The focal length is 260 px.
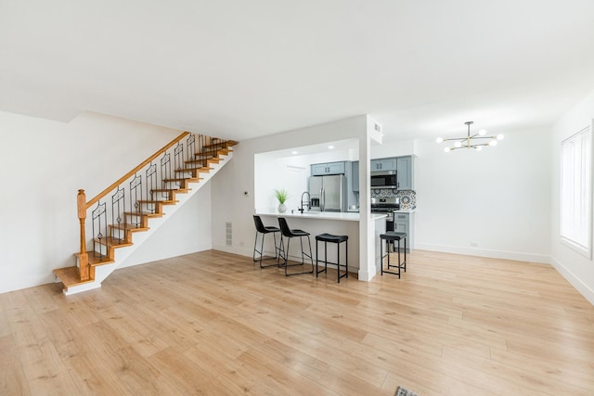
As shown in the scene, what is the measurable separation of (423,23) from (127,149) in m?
5.24

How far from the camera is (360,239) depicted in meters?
4.04

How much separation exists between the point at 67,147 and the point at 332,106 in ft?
14.5

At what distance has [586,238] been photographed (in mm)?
3400

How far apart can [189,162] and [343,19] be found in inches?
195

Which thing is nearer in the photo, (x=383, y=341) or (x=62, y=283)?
(x=383, y=341)

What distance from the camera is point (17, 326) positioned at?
2.70m

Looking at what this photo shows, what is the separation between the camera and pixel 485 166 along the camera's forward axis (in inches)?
211

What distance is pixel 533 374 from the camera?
6.31ft

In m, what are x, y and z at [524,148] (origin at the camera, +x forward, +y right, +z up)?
(5.00, 4.46, 0.96)

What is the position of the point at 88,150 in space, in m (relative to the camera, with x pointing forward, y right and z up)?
(4.49, -3.67, 0.83)

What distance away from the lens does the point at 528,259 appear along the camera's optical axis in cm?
497

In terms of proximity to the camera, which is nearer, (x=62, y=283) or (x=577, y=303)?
(x=577, y=303)

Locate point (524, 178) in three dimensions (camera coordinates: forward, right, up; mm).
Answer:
(4992, 4459, 381)

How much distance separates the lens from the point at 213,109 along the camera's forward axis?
3676mm

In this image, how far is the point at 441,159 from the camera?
19.2 ft

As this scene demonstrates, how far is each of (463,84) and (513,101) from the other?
116cm

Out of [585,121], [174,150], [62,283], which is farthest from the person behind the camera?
[174,150]

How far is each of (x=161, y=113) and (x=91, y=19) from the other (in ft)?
6.92

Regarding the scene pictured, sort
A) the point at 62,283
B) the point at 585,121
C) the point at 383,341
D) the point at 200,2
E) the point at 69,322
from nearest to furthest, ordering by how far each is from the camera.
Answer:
the point at 200,2 → the point at 383,341 → the point at 69,322 → the point at 585,121 → the point at 62,283

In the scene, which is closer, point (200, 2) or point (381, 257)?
point (200, 2)

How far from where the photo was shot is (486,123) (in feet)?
14.7

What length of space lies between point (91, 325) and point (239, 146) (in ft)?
13.3
